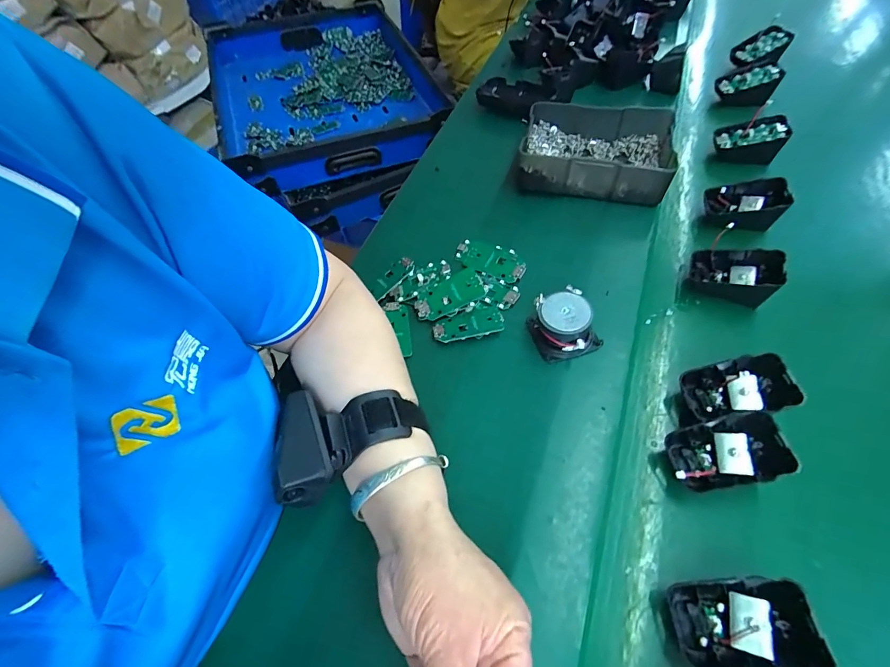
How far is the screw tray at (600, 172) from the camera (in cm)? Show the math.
Edges: (518, 149), (676, 157)
Actual size ≈ 18.2 cm
Apparent size = √((676 - 518)² + (157 - 149)²) = 158 px
Focal length ≈ 400 px
Distance = focal length × actual size / apparent size = 400 × 18.2 / 158 = 46.1 cm
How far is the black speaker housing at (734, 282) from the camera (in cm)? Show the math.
Edges: (683, 279), (786, 279)
Actual size ≈ 9.5 cm
Apparent size = 786 - 683 = 103 px
Distance = focal length × actual size / apparent size = 400 × 9.5 / 103 = 36.9 cm
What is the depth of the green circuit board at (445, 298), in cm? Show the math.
Edges: (417, 314), (481, 279)
Actual size ≈ 7.0 cm
Apparent size = √((481 - 417)² + (314 - 279)²) = 73 px
Distance = focal length × actual size / apparent size = 400 × 7.0 / 73 = 38.4 cm
